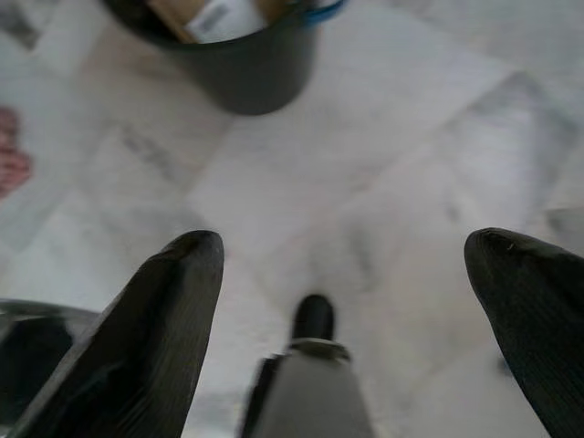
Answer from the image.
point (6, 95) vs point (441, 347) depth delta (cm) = 17
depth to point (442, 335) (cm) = 61
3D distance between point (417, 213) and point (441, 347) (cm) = 22
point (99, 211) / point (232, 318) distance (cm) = 32
